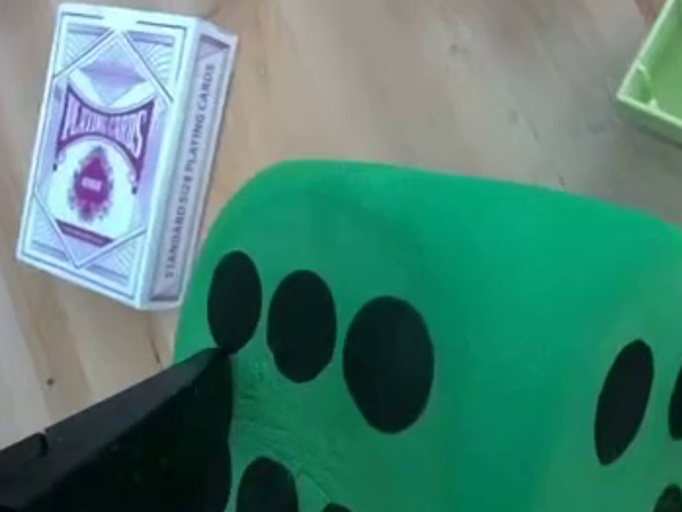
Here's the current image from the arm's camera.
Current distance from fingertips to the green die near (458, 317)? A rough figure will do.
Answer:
0.03 metres
